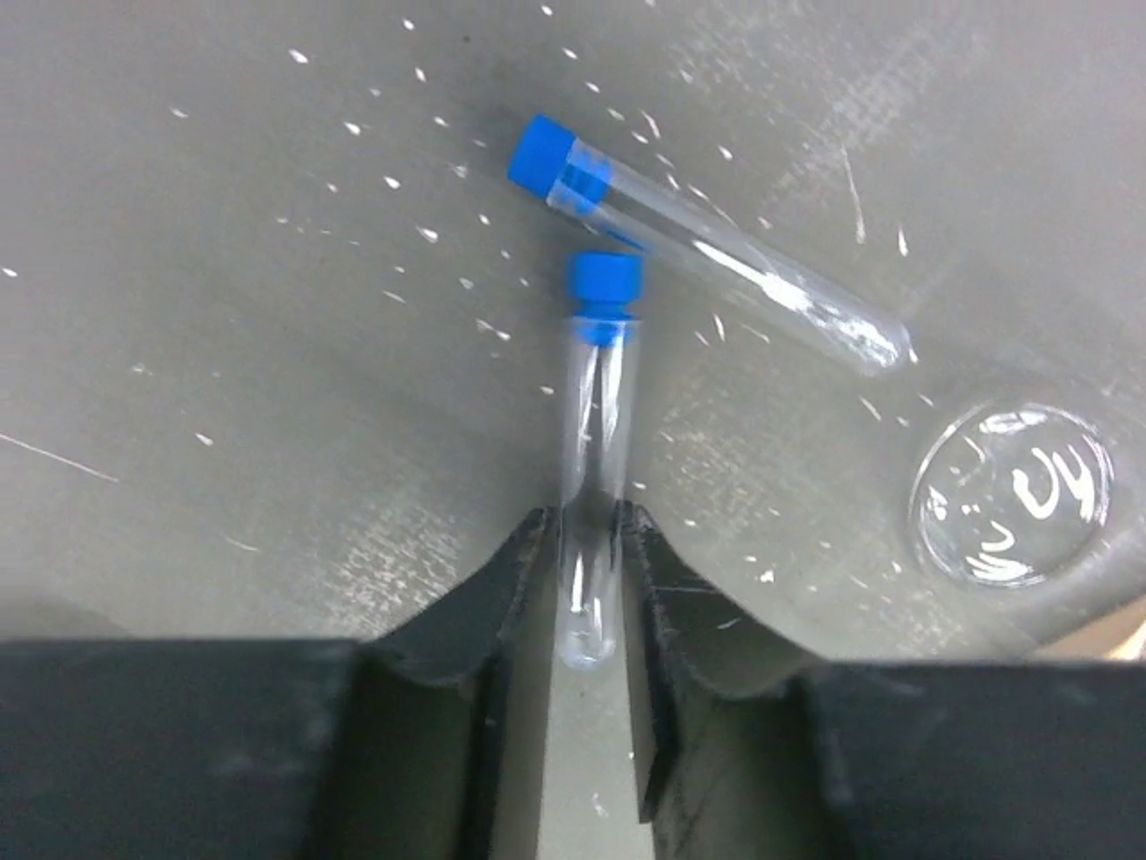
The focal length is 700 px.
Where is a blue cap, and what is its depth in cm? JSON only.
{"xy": [539, 160], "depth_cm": 12.6}
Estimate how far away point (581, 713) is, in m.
0.165
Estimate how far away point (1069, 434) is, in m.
0.150
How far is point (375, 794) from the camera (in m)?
0.037
